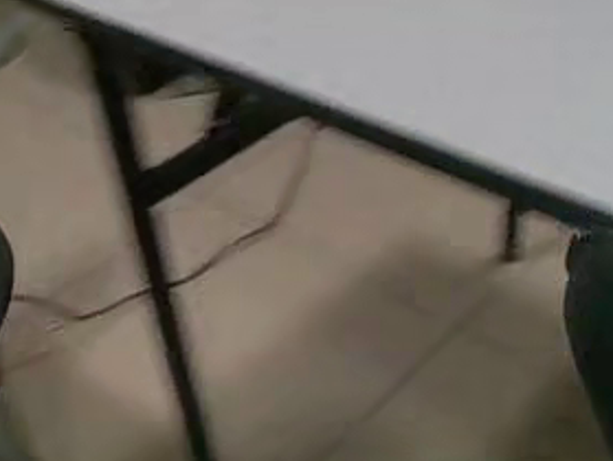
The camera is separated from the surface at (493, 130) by 343mm.
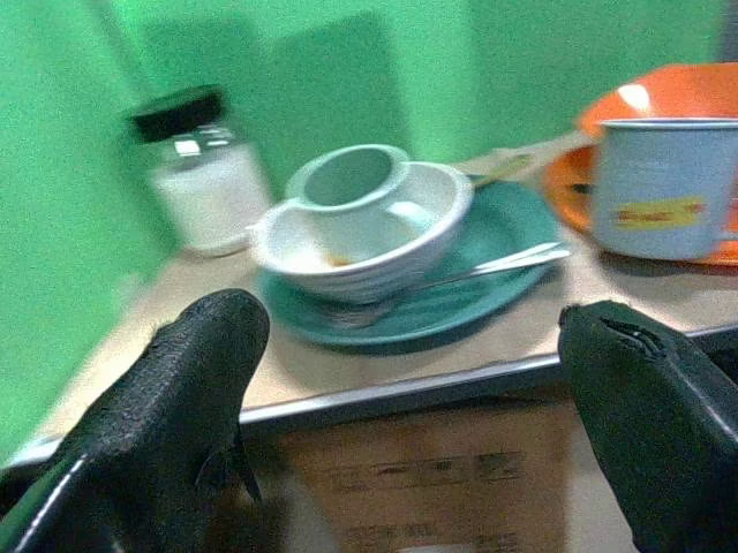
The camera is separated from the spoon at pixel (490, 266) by 321mm.
